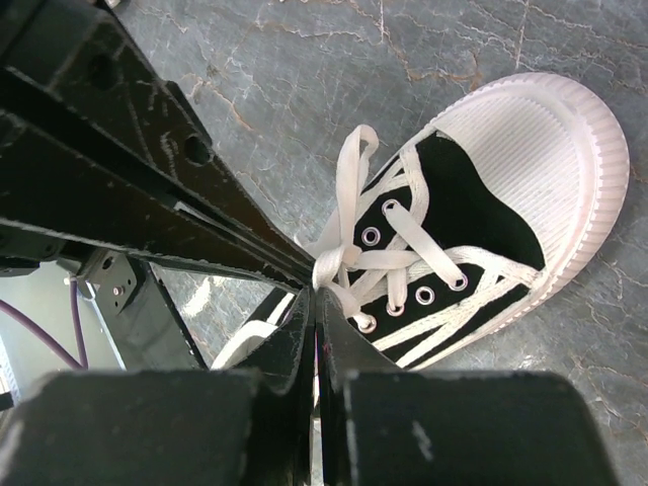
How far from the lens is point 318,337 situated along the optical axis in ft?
0.333

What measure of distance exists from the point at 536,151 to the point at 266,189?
18.9 centimetres

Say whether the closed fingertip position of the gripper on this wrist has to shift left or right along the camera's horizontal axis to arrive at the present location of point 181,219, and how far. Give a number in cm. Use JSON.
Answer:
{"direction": "left", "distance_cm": 4.0}

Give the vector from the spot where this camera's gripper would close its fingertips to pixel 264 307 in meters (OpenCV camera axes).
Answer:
(-0.027, 0.011, 0.050)

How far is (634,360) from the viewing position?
0.573 ft

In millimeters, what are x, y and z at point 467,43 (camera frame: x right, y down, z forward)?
(76, -105, 205)

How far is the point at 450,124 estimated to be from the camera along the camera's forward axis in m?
0.177

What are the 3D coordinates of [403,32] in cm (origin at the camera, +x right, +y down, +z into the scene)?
(4.7, -12.1, 22.5)

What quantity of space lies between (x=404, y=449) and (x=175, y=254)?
105 mm

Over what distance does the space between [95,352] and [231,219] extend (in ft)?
1.487

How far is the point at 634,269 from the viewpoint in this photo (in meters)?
0.172

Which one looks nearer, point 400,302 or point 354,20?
point 400,302

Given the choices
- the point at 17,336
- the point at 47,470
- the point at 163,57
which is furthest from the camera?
the point at 17,336

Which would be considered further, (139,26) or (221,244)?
(139,26)

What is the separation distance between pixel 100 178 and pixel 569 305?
20.0 cm

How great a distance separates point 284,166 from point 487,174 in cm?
15.5

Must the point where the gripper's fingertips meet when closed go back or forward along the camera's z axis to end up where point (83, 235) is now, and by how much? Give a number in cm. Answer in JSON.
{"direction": "back", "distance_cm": 4.9}

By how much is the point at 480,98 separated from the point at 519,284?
81mm

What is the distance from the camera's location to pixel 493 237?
16.8 centimetres

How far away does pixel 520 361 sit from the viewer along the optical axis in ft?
0.664

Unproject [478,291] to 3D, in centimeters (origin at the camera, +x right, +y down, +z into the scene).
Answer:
(6.7, 2.0, 17.0)

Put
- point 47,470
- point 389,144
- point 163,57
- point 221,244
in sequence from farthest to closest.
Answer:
point 163,57
point 389,144
point 221,244
point 47,470

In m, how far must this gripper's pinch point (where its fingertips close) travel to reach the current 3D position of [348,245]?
0.032

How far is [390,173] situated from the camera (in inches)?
7.36

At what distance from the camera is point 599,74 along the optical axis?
0.174m

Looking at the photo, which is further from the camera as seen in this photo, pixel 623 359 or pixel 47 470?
pixel 623 359

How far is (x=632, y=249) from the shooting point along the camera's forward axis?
17.2 centimetres
